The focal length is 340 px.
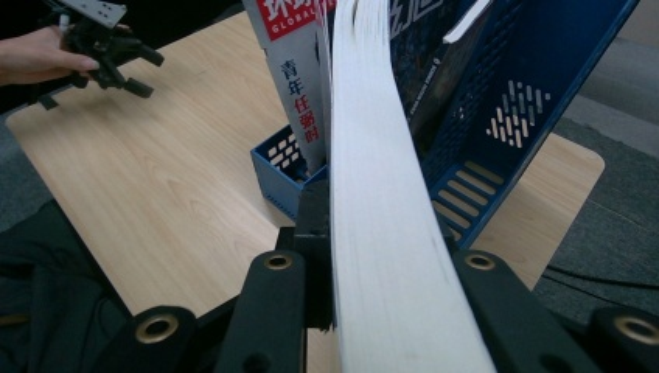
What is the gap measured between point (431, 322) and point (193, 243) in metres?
0.413

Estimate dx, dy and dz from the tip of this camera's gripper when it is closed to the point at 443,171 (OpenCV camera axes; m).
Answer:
(0.151, -0.026, 0.356)

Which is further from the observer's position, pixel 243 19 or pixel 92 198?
pixel 243 19

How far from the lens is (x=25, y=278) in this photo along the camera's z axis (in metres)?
0.464

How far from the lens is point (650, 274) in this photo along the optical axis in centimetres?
100.2

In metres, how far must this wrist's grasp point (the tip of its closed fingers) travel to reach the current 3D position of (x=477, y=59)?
0.278

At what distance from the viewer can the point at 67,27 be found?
0.487 metres

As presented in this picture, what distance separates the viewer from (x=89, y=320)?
0.458 metres

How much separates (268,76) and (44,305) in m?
0.490

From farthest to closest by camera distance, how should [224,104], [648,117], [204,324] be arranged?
[648,117] > [224,104] > [204,324]

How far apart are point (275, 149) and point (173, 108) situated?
0.899 ft

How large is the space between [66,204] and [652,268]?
1468mm

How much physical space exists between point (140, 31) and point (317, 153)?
1.675m

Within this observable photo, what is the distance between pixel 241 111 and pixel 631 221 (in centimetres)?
129.6

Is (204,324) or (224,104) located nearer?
(204,324)

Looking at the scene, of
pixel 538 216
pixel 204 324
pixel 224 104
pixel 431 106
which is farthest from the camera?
pixel 224 104

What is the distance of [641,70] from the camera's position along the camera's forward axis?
1619mm

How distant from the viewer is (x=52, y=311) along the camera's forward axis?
438 millimetres

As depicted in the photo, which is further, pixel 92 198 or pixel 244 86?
pixel 244 86

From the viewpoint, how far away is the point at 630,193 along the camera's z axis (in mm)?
1182

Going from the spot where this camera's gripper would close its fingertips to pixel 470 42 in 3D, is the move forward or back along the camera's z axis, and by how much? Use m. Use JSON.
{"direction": "forward", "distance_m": 0.146}

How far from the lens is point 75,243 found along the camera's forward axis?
19.88 inches

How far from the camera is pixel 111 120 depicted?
1.892ft

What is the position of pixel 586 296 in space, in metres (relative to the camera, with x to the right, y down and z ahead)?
(0.748, 0.319, 0.969)

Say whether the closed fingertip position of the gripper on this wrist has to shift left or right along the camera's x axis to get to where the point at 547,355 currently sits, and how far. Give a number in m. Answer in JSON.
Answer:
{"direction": "right", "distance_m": 0.025}

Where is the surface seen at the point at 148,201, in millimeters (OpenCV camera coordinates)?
(-251, 21, 469)

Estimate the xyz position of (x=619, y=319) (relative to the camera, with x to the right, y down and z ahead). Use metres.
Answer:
(0.052, 0.024, 0.060)
